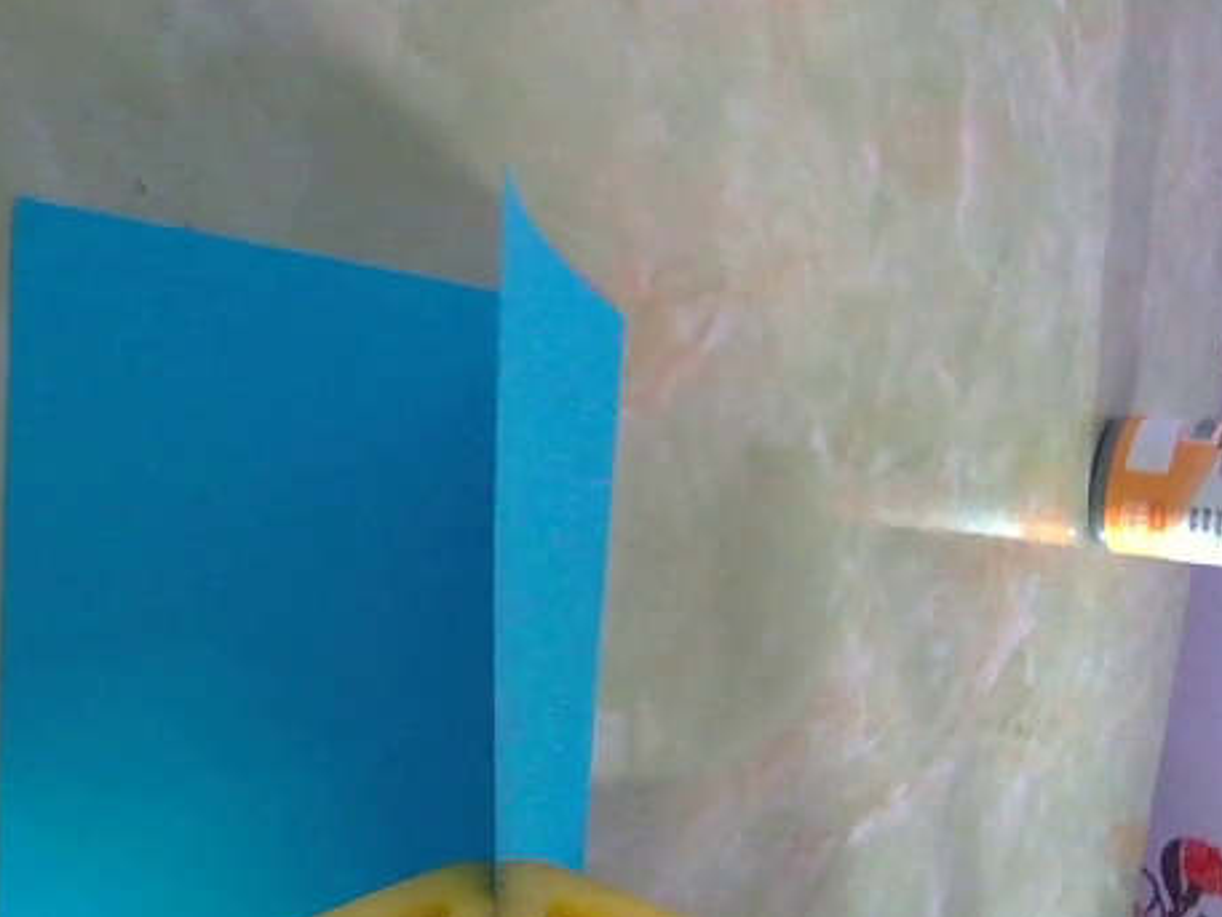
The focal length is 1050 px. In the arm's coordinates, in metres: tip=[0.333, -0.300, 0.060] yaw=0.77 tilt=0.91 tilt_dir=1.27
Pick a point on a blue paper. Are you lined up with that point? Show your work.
Blue paper: at (274, 546)
Where the gripper would land if lowered vertically: (213, 740)
Gap right in the picture ≈ 0.009 m
Gap up in the picture ≈ 0.023 m
Picture right, in the arm's axes = (cos(yaw), sin(yaw)) = (cos(0.77), sin(0.77)) = (0.718, 0.696)
Picture up, in the arm's axes = (-sin(yaw), cos(yaw)) = (-0.696, 0.718)
Move = gap right * picture right + gap up * picture up = 0.009 * (0.718, 0.696) + 0.023 * (-0.696, 0.718) = (-0.010, 0.023) m
Target = tip + move = (0.333, -0.300) + (-0.010, 0.023) = (0.323, -0.277) m
Distance to move = sqrt((-0.010)^2 + 0.023^2) = 0.025 m
Lined up (within 0.02 m)? 0.025 >= 0.02, so no
